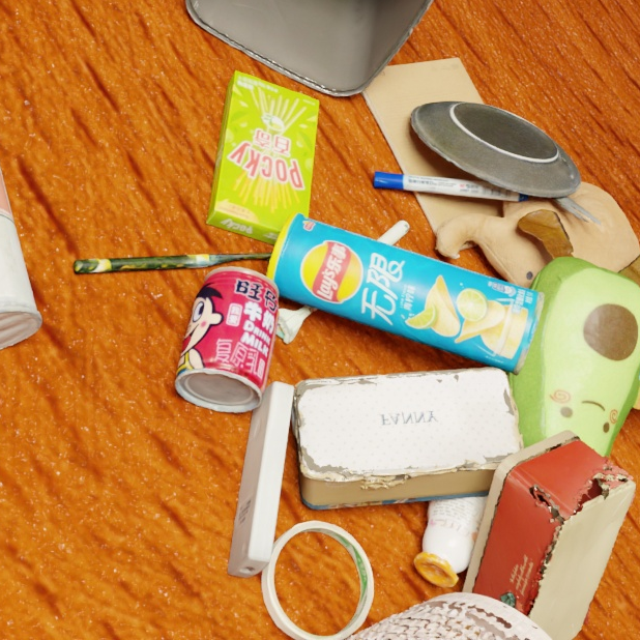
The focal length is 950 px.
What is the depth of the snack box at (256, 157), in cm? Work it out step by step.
Edges: (278, 85), (254, 238)
True size across the view ≈ 13.7 cm
Size in the image = √((278 - 254)² + (238 - 85)²) = 155 px
Distance from the camera = focal length × true size / size in the image = 950 × 13.7 / 155 = 84.0 cm
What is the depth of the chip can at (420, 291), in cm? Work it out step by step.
Edges: (273, 249), (532, 335)
True size across the view ≈ 21.7 cm
Size in the image = √((532 - 273)² + (335 - 249)²) = 273 px
Distance from the camera = focal length × true size / size in the image = 950 × 21.7 / 273 = 75.5 cm
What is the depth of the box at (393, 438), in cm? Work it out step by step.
Edges: (296, 445), (519, 429)
True size across the view ≈ 16.9 cm
Size in the image = √((519 - 296)² + (445 - 429)²) = 224 px
Distance from the camera = focal length × true size / size in the image = 950 × 16.9 / 224 = 71.7 cm
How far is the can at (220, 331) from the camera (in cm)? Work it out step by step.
Edges: (247, 269), (212, 410)
True size across the view ≈ 10.9 cm
Size in the image = √((247 - 212)² + (410 - 269)²) = 145 px
Distance from the camera = focal length × true size / size in the image = 950 × 10.9 / 145 = 71.4 cm
